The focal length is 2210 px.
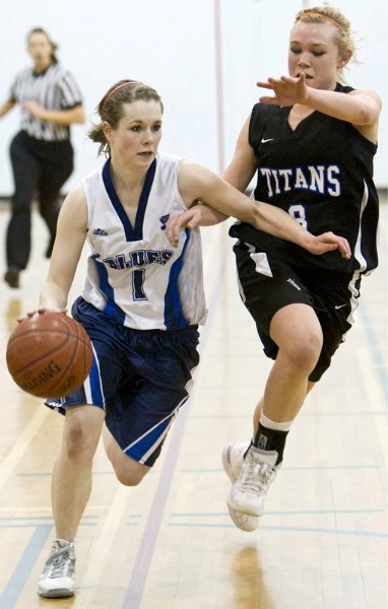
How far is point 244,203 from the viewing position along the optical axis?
7676mm

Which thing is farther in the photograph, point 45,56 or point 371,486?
point 45,56

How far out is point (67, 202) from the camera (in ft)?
24.5

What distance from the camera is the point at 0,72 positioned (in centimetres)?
3102

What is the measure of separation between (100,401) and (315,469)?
2707 millimetres

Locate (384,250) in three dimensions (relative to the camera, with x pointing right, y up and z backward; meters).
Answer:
(1.91, 0.54, -22.17)

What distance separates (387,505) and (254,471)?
86 cm

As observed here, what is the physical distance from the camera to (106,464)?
9984mm

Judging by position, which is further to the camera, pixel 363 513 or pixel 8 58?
pixel 8 58

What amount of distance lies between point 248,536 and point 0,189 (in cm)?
2343

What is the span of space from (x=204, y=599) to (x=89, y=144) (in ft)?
78.4

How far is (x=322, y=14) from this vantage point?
777 centimetres

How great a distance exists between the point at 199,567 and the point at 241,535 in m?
0.63

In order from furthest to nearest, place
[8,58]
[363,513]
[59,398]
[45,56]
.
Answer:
[8,58] → [45,56] → [363,513] → [59,398]

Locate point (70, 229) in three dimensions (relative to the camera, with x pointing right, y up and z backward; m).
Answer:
(-0.41, 0.25, -7.39)

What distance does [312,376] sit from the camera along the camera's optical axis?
8344 mm

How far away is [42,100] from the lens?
763 inches

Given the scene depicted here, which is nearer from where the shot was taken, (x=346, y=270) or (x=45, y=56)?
(x=346, y=270)

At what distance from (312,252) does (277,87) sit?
777mm

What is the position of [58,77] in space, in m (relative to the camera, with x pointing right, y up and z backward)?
(-1.19, 1.99, -19.37)

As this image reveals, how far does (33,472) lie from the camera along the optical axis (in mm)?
9734

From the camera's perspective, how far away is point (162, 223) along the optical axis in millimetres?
7531

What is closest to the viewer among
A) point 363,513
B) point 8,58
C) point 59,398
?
point 59,398
